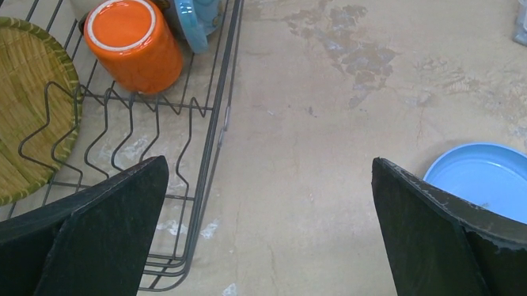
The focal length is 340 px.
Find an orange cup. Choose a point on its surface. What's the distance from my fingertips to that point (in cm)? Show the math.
Where the fingertips would meet: pixel (268, 164), depth ~ 14.8 cm
Orange cup: pixel (130, 40), depth ~ 35.2 cm
Ahead = object depth - fingertip depth = 35.2 - 14.8 = 20.4 cm
Right of the fingertips ~ -15.3 cm
Down from the fingertips ~ -9.4 cm
Straight-line distance = sqrt(ahead**2 + right**2 + down**2) = sqrt(20.4**2 + (-15.3)**2 + (-9.4)**2) = 27.2 cm
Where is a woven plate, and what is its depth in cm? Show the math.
Position in the image: (5, 56)
Edges: (13, 18), (13, 201)
Size in pixels = 201 - 18 = 183 px
True size ~ 17.8 cm
Distance = focal length * true size / size in pixels = 340 * 17.8 / 183 = 33.1 cm
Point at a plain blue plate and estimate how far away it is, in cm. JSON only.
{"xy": [484, 172], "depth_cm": 43.2}
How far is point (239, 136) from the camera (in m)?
0.435
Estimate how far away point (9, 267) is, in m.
0.063
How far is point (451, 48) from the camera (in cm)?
51.1
